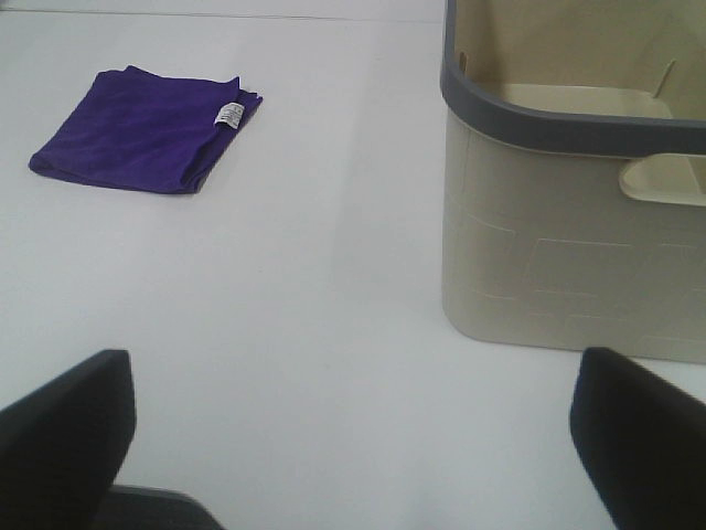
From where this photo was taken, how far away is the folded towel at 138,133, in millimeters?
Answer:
555 mm
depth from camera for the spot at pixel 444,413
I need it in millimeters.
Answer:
371 mm
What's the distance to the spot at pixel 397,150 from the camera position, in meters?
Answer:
0.543 m
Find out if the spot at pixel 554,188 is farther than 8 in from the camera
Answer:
yep
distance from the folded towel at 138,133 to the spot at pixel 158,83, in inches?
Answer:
3.5 in
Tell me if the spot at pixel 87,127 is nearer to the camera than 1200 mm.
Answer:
yep
